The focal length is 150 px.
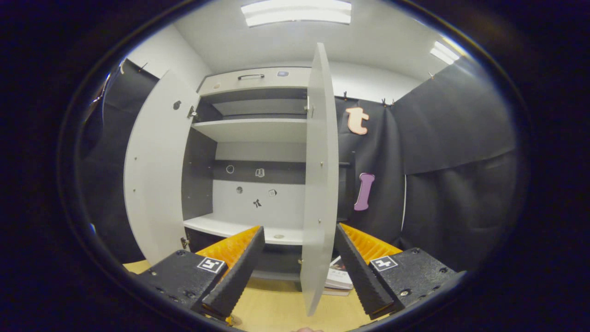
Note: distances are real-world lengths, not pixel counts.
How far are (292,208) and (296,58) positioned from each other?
6.273 ft

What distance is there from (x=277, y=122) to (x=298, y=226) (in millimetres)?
507

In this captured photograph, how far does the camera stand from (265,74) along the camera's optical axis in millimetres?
488

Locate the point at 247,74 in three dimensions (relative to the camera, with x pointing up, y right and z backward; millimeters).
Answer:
(464, -210, -489)

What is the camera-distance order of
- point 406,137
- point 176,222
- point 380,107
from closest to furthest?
point 176,222, point 406,137, point 380,107

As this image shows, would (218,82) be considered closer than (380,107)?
Yes

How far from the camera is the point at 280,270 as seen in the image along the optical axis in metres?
0.546

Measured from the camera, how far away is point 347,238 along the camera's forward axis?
110mm

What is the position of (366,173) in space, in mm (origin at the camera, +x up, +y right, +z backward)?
(-30, 460, -886)

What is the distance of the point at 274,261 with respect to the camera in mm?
611

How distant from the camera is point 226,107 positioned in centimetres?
62.1

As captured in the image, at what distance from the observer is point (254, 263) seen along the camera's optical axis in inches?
3.85

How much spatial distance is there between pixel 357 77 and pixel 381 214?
60.64 inches

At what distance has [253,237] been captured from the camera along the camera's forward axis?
0.119 m

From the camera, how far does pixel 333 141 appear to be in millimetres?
186

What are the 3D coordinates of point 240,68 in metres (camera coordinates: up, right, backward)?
(0.534, -0.259, -0.500)

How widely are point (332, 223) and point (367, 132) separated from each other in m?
0.984

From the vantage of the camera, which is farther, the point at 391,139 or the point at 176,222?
the point at 391,139

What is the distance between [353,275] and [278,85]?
0.610 metres

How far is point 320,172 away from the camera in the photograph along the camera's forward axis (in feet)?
0.735

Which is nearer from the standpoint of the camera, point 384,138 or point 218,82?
point 218,82

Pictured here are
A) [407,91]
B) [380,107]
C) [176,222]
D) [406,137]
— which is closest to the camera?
[176,222]

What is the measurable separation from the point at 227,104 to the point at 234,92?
0.122m
